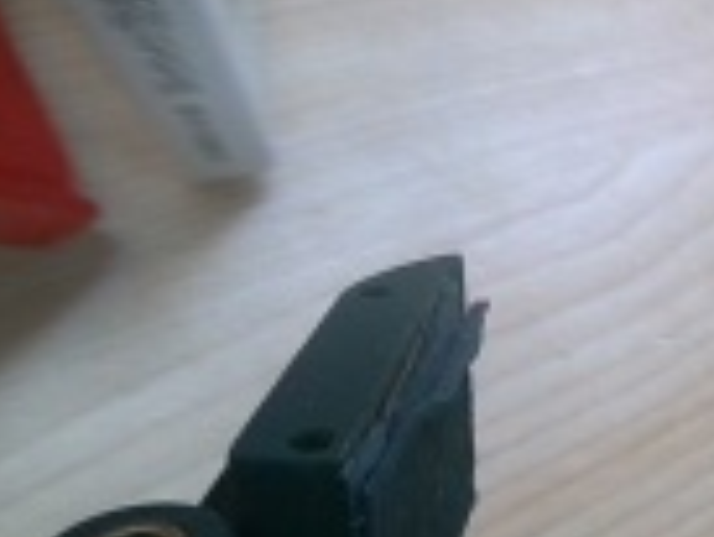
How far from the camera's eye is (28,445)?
19.4cm

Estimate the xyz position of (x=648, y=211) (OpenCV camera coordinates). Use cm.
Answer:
(5.8, -1.2, 22.1)

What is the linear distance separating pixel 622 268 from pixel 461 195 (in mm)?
34

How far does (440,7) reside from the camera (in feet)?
0.743

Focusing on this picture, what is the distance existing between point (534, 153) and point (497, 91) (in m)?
0.014

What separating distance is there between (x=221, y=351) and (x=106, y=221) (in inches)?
1.14

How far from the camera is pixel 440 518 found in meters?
0.089

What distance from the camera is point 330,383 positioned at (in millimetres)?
86

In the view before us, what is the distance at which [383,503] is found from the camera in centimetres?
7.7

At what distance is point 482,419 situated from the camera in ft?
0.671

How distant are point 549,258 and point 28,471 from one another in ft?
0.313

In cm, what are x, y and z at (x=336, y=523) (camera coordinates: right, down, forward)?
(-0.1, 1.7, 7.5)

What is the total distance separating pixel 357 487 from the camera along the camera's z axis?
0.075 meters

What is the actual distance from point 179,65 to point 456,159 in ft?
0.228

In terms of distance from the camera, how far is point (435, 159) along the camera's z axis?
0.217 metres

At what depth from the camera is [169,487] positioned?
0.195 metres

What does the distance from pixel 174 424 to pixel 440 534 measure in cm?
11.4

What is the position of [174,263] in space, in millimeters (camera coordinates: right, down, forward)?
(-29, -1, 205)
